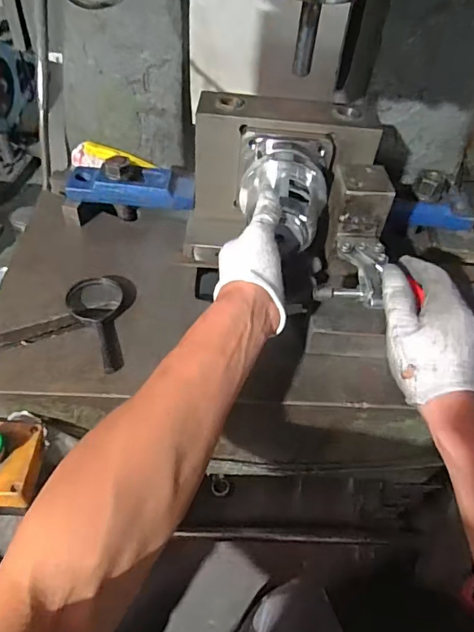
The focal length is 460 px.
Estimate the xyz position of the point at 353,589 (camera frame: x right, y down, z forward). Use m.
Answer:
(0.225, 0.526, 0.879)

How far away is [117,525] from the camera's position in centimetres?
26.1

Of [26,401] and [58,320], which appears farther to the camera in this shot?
[58,320]

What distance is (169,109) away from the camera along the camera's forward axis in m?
0.62

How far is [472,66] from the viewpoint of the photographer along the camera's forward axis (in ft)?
1.88

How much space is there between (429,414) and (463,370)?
0.04 m

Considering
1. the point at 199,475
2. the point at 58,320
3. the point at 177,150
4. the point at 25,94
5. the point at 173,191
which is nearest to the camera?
the point at 199,475

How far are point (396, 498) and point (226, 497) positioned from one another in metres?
0.47

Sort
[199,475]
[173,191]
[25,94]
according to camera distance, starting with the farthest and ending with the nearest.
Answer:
[25,94] > [173,191] > [199,475]

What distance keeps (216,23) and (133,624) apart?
184.3 centimetres

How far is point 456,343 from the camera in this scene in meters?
0.35

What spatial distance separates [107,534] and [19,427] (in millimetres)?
252

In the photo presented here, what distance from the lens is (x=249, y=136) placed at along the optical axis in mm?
484

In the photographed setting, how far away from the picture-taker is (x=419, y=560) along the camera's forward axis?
799 mm

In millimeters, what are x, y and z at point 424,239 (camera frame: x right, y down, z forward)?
(258, -106, 627)

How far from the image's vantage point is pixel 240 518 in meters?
1.12

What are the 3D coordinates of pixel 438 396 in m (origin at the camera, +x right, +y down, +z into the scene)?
(0.152, 0.060, 0.344)

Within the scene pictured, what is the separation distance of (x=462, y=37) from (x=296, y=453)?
0.54 meters

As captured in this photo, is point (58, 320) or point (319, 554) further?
point (319, 554)

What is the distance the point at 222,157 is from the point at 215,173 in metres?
0.02

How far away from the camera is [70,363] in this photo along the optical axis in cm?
46.6

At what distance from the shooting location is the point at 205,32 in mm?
1679

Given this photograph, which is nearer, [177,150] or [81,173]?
[81,173]
